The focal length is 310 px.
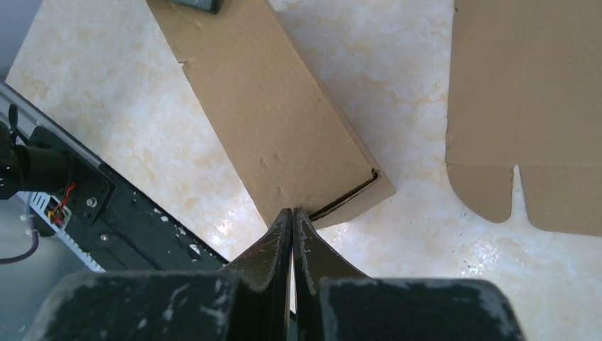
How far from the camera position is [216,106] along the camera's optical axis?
0.540 ft

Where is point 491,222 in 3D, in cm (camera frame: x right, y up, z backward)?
(17.5, -4.6, -28.0)

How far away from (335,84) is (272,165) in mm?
221

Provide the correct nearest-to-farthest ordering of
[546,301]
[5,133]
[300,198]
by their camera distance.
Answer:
[300,198]
[546,301]
[5,133]

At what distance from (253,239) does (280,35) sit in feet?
0.816

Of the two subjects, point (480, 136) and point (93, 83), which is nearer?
point (480, 136)

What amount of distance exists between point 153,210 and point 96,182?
10.8 cm

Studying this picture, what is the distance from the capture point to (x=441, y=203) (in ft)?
0.971

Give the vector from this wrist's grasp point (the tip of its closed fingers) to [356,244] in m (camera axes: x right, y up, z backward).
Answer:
(0.061, -0.053, -0.169)

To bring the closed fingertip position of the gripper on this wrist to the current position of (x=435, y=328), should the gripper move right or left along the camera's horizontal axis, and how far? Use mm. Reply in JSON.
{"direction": "right", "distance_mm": 17}

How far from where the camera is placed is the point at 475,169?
0.944 ft

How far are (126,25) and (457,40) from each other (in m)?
0.459

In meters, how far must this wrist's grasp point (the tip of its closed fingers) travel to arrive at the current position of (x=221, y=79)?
0.083

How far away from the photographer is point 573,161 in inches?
10.30

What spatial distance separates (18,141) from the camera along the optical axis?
511 millimetres

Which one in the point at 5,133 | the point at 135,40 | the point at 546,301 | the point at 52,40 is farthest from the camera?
the point at 52,40

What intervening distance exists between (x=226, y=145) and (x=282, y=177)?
36mm

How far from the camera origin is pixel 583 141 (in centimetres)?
26.1

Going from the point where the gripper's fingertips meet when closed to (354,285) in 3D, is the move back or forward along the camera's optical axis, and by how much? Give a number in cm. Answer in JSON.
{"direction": "back", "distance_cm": 11.6}

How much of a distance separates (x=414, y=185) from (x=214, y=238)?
238mm

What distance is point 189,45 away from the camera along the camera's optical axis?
0.570ft

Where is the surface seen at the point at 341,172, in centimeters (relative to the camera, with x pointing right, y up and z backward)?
(1.9, 0.0, -14.4)

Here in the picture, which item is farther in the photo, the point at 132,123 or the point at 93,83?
the point at 93,83

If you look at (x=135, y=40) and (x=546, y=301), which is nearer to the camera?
(x=546, y=301)

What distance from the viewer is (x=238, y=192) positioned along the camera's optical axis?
36.9cm

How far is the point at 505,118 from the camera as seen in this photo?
28.3 centimetres

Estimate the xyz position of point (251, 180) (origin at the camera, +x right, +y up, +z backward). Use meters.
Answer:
(-0.025, -0.004, -0.155)
